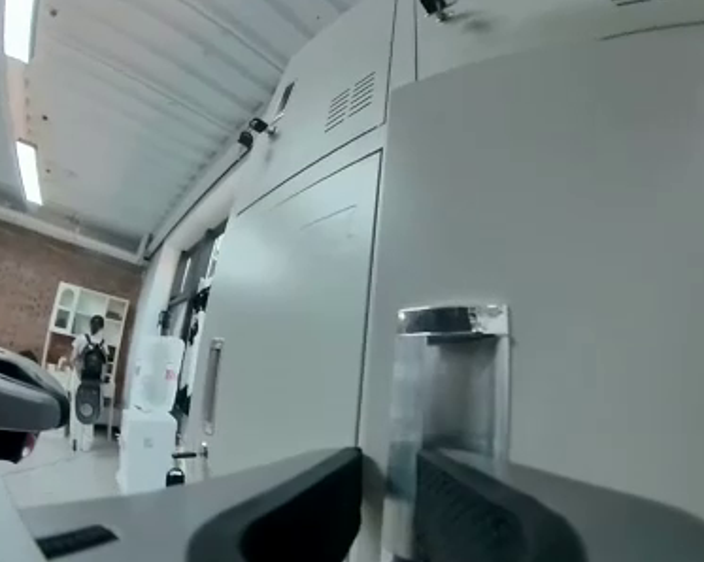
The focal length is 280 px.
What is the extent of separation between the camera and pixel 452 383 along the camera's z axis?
10.3cm

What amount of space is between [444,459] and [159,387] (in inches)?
73.35

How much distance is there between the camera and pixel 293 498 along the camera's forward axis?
0.063 metres

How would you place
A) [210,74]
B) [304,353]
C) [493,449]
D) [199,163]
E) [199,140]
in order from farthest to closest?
[199,163], [199,140], [210,74], [304,353], [493,449]

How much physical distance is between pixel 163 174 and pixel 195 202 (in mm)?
434

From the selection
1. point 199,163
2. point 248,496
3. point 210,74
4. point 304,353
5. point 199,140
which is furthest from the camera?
point 199,163

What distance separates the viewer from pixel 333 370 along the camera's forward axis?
17.9 cm

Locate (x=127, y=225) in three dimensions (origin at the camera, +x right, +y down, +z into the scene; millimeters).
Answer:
(-3074, -806, 3438)

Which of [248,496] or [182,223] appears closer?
[248,496]

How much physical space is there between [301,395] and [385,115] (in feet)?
0.773

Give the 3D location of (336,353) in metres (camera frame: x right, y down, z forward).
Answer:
(-0.010, 0.047, 0.181)

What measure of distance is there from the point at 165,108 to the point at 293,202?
2357 mm

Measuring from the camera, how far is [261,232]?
317 millimetres

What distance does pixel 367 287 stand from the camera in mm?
181

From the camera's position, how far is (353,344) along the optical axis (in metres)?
0.174

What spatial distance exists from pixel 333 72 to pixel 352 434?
425 millimetres

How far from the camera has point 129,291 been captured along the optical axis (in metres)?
3.574

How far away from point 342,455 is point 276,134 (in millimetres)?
430

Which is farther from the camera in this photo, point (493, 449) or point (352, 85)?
point (352, 85)

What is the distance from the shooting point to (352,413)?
0.518 feet

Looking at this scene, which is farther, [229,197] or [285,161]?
[229,197]

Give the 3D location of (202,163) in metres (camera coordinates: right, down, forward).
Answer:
(-1.348, -1.070, 2.397)

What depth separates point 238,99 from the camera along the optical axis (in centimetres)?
177.7
